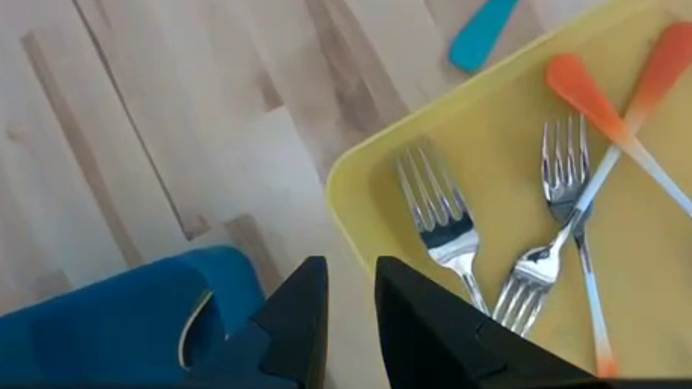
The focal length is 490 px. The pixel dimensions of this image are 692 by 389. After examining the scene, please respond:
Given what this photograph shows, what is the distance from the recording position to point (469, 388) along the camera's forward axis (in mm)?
63

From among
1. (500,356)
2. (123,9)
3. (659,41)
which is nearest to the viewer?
(500,356)

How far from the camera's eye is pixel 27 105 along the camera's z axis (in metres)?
0.289

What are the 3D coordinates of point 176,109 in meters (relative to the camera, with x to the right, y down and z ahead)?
(-0.097, -0.048, 0.276)

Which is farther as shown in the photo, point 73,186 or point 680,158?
point 73,186

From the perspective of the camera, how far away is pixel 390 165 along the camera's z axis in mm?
261

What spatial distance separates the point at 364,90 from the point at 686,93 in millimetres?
151

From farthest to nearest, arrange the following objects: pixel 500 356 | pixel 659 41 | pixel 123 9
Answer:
pixel 123 9
pixel 659 41
pixel 500 356

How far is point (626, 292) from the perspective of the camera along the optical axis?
0.251 metres

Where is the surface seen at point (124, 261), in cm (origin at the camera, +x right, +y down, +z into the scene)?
(-13.4, 4.0, 29.0)

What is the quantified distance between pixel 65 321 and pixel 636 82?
0.344 m

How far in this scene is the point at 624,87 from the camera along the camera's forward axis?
0.794 feet

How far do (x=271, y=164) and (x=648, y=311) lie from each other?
0.205 metres

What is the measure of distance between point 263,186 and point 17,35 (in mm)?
179

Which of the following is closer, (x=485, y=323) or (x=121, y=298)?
(x=485, y=323)

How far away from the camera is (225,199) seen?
0.277m

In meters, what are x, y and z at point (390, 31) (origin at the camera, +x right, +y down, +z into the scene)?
(0.022, -0.083, 0.255)

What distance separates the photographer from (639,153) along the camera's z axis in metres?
0.244

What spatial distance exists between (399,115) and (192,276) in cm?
14.8

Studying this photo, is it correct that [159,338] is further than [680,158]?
Yes

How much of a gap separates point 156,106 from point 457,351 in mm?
254

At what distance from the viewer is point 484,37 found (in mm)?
247

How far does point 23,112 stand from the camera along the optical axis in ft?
0.951
